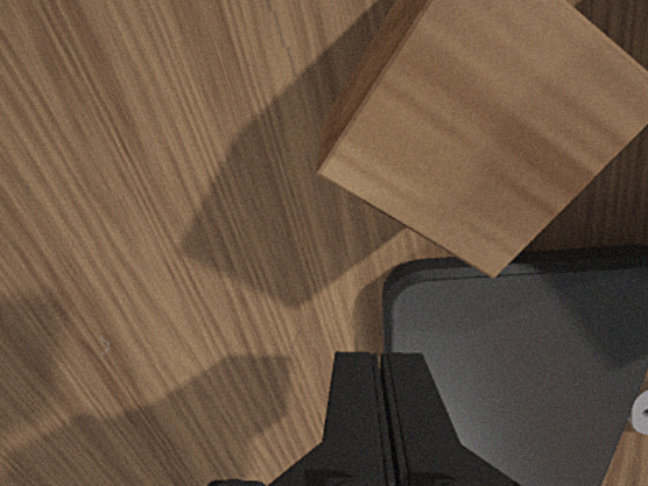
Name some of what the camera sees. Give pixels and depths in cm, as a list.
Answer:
- phone [536,351]: 10.3 cm
- block [483,119]: 5.2 cm

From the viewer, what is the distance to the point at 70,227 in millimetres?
98

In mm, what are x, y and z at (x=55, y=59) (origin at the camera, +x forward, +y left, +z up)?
(80, 52, 36)

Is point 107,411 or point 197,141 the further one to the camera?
point 107,411

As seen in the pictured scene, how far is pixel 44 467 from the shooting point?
14.5 centimetres

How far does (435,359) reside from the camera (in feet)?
0.34

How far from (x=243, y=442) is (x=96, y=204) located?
0.292ft

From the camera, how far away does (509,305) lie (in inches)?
3.79

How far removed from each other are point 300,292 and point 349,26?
0.202ft

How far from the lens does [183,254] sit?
0.332 feet

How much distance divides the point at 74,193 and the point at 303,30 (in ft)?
0.20

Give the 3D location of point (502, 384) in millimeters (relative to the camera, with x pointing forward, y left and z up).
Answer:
(109, -47, -37)

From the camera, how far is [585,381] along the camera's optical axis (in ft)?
0.35

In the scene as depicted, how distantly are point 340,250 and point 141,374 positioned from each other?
0.236ft

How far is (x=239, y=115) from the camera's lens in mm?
85

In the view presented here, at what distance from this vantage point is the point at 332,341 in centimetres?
11.4

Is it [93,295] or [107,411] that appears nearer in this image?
[93,295]
